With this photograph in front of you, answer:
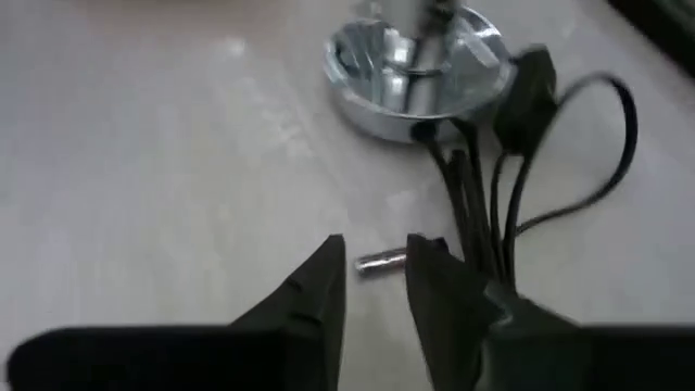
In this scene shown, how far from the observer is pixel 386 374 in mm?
150

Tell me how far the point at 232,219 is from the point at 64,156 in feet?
0.328

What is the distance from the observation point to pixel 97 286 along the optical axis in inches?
6.32

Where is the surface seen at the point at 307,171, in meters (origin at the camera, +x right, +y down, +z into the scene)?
(-0.021, -0.013, 0.187)

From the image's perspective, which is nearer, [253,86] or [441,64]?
[441,64]

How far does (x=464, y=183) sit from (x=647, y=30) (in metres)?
0.197

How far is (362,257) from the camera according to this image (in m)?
0.170

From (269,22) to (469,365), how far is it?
23.1 centimetres

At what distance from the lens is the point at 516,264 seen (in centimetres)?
17.1

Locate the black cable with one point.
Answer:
[495, 200]

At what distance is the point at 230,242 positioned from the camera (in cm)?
17.1

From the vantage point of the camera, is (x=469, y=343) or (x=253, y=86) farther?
(x=253, y=86)

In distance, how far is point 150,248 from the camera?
16.8 cm

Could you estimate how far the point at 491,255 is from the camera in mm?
146

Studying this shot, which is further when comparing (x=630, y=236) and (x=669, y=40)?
(x=669, y=40)

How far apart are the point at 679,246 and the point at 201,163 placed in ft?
0.820

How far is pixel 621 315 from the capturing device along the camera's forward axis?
163mm

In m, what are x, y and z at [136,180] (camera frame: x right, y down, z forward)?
(-0.109, -0.008, 0.182)
